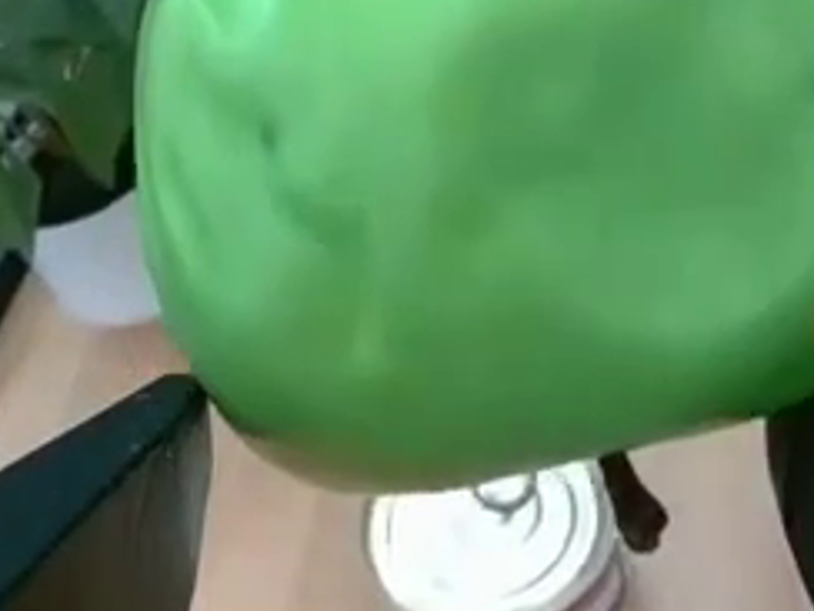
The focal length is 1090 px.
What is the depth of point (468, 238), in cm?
7.9
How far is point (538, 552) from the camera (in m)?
0.33
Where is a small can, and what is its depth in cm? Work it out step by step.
Pixel: (495, 575)
Endpoints: (383, 600), (624, 560)
Size in pixels = √((624 − 383)² + (600 − 560)²) = 244 px
True size ≈ 7.5 cm
Depth = focal length × true size ÷ size in pixels = 1090 × 7.5 ÷ 244 = 33.5 cm
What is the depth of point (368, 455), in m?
0.09
